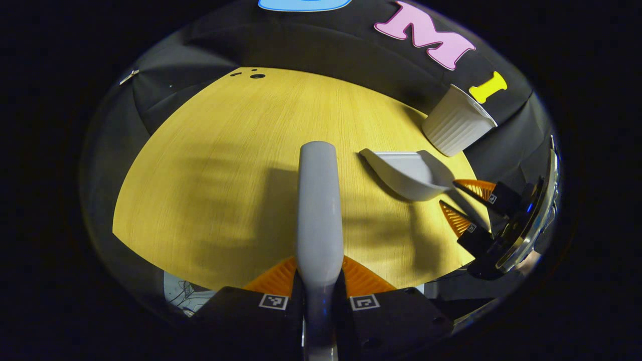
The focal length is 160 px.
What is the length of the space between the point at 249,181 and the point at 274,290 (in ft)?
0.589

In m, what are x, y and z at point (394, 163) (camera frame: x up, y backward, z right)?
(0.047, -0.312, 0.158)

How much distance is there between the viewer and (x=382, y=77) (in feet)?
1.528

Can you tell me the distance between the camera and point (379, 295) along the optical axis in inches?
2.61

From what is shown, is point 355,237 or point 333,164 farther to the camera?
point 355,237

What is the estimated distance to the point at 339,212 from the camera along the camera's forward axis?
124 millimetres

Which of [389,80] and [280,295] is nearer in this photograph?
[280,295]

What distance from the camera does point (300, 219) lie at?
11.9 centimetres

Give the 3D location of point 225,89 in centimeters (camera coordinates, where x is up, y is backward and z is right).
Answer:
(31.0, -32.9, -27.5)

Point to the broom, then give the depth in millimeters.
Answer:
(318, 210), 120 millimeters

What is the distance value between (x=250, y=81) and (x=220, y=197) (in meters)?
0.426

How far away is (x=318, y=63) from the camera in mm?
444

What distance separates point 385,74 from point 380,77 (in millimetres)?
26

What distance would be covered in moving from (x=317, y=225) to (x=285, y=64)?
0.659 metres

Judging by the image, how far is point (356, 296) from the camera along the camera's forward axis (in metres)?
0.069

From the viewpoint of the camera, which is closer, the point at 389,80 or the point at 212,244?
the point at 212,244

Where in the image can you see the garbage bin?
(457, 120)

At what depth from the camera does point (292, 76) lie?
17.17 inches

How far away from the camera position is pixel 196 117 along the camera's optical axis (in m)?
0.258
